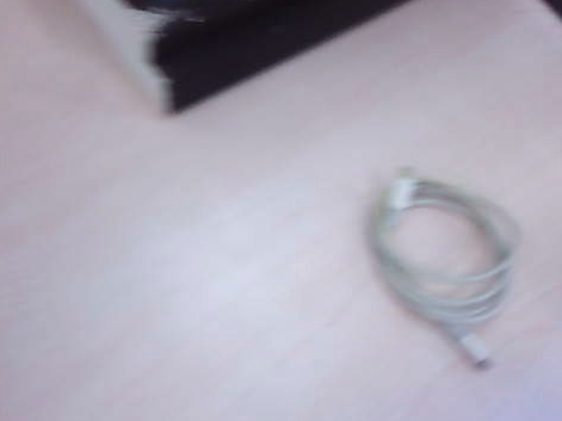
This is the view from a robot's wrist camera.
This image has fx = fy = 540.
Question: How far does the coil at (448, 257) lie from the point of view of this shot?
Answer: Roughly 294 millimetres.

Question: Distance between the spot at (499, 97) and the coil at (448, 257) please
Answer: That's roughly 126 millimetres.

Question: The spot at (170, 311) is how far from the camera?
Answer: Depth: 259 millimetres.

